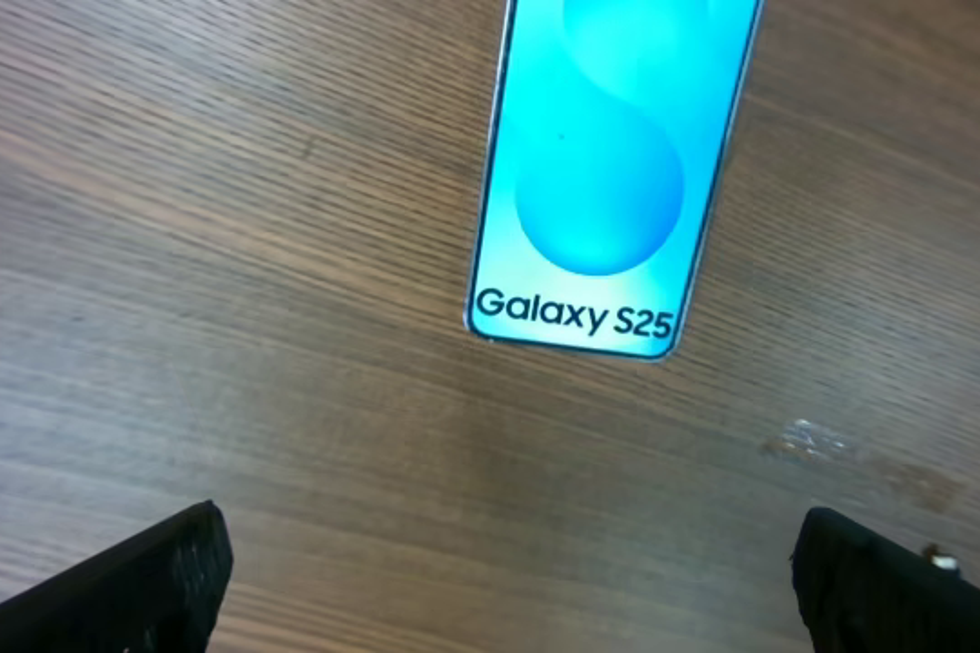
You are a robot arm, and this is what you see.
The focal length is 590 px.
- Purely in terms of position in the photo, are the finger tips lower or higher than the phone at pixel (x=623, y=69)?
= lower
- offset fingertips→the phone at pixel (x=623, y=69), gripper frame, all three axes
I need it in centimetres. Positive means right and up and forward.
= [2.9, 6.5, 11.1]
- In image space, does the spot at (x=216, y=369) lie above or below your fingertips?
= above
